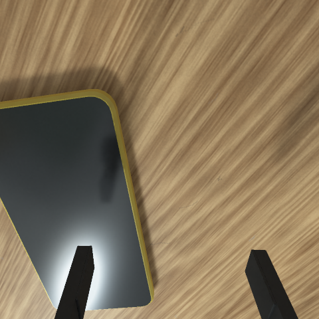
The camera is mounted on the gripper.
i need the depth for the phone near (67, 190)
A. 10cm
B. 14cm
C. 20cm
B. 14cm

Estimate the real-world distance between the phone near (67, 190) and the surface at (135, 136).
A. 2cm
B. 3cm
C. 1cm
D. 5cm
D. 5cm

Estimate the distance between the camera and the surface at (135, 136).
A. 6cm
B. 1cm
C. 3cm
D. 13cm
D. 13cm

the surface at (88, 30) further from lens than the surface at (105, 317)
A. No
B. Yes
A. No

